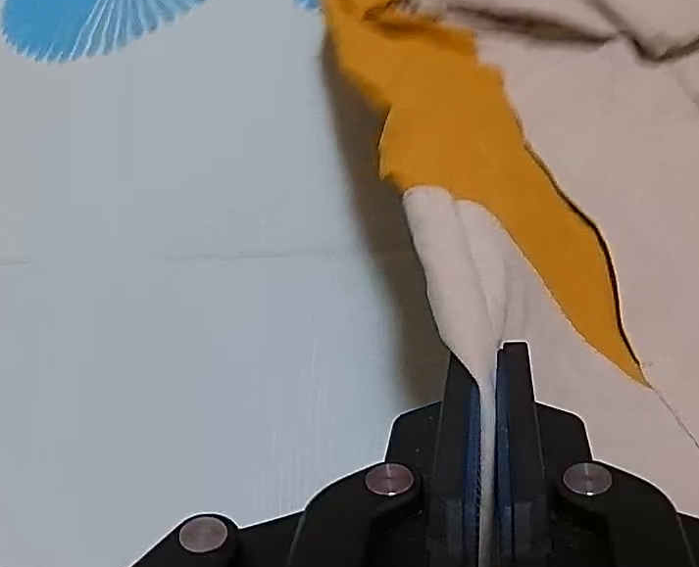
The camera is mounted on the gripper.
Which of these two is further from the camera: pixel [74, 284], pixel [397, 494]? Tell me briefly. Farther: pixel [74, 284]
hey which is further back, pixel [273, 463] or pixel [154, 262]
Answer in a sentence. Pixel [154, 262] is further away.
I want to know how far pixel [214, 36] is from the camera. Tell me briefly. 450 mm from the camera.
